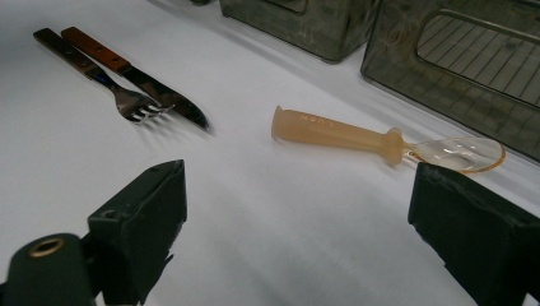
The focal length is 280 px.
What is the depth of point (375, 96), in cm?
20.4
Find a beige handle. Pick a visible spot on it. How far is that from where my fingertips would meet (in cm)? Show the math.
Where the fingertips would meet: pixel (291, 169), depth ~ 11.2 cm
Beige handle: pixel (298, 126), depth ~ 17.0 cm
Forward = object depth - fingertip depth = 17.0 - 11.2 = 5.8 cm
Right of the fingertips ~ 0.9 cm
Down from the fingertips ~ -2.3 cm
Distance = sqrt(forward**2 + right**2 + down**2) = sqrt(5.8**2 + 0.9**2 + (-2.3)**2) = 6.3 cm
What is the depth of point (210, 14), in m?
0.295
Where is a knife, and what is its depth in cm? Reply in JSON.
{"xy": [162, 93], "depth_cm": 20.3}
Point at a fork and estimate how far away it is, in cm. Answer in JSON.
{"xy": [138, 107], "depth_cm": 19.7}
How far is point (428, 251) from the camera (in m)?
0.131
